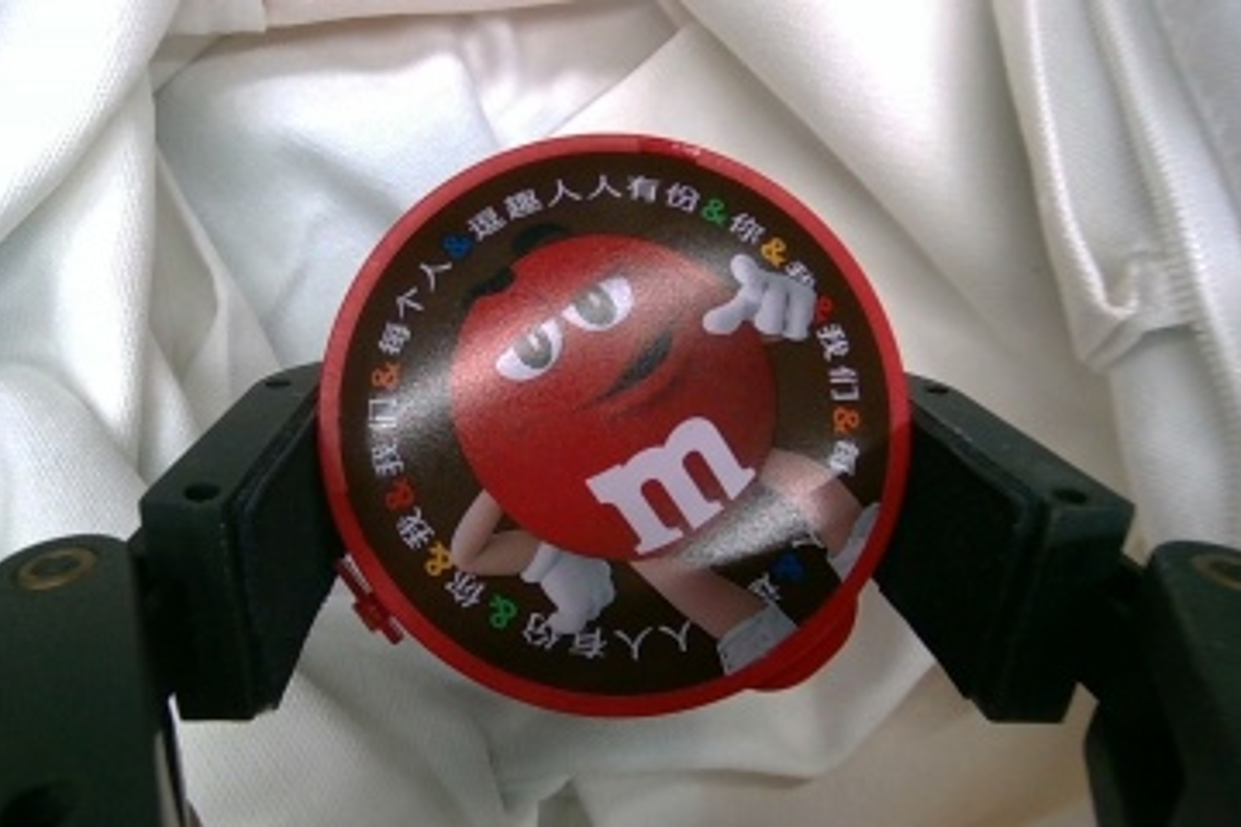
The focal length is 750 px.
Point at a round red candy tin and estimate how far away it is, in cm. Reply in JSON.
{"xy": [615, 404], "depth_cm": 8.6}
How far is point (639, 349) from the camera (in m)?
0.086
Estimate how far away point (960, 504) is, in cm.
8.2
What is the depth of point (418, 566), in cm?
8.4
